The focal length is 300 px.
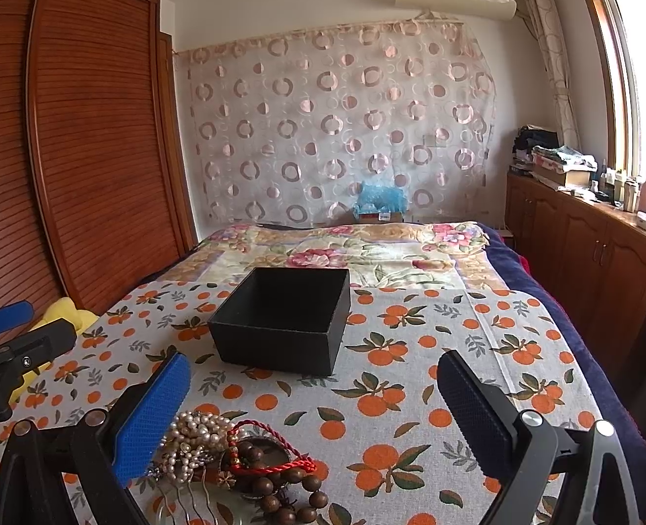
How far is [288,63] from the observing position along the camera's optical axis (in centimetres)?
179.9

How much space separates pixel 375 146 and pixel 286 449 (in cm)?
207.4

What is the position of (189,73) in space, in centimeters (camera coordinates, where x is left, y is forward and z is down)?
(103.8, 187.3, -149.7)

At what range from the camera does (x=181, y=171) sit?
212.7cm

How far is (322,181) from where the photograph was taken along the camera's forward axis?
2.131 metres

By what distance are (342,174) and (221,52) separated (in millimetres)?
1357

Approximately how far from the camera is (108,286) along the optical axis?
92.1 centimetres

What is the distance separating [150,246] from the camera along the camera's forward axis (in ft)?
3.862

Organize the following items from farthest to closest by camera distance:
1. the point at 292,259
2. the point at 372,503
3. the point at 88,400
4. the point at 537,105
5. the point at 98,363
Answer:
the point at 537,105, the point at 292,259, the point at 98,363, the point at 88,400, the point at 372,503

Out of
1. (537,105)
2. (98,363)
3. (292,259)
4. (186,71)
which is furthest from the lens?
(186,71)

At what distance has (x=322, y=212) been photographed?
7.289 feet

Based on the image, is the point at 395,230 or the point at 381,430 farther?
the point at 395,230

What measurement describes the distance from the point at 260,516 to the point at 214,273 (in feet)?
3.478

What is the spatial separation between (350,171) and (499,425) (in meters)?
2.146

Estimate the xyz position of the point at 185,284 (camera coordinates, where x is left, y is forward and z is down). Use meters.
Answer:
(0.243, 0.494, 0.038)

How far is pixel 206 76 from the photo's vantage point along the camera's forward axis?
187.8 centimetres

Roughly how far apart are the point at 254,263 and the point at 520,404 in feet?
3.894

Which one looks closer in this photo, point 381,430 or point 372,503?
point 372,503

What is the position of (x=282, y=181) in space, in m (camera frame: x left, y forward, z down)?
(0.297, 2.161, -0.598)

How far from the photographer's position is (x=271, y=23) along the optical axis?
1.694m

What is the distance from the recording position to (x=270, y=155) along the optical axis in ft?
6.865

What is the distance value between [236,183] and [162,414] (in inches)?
91.04

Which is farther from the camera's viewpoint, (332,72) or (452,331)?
(332,72)
